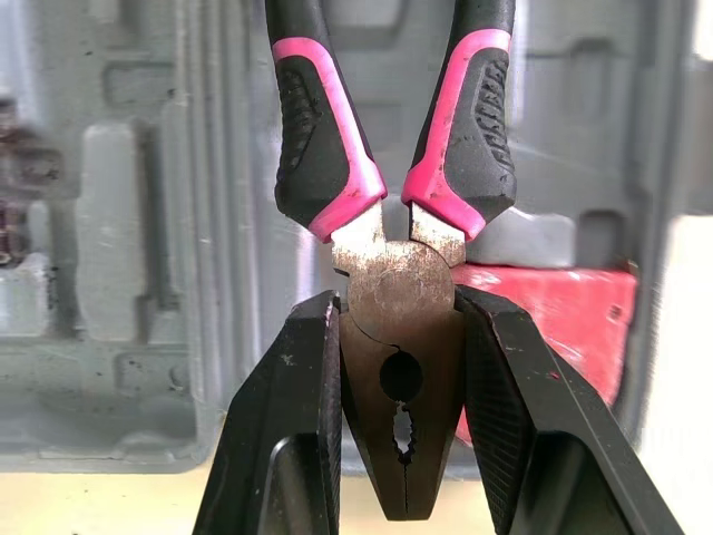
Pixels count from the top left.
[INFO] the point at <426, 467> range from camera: 8 centimeters.
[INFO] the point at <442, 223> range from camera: 9 centimeters.
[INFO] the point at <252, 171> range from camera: 12 centimeters.
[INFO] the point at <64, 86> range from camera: 13 centimeters.
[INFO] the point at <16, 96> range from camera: 12 centimeters.
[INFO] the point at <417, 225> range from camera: 9 centimeters.
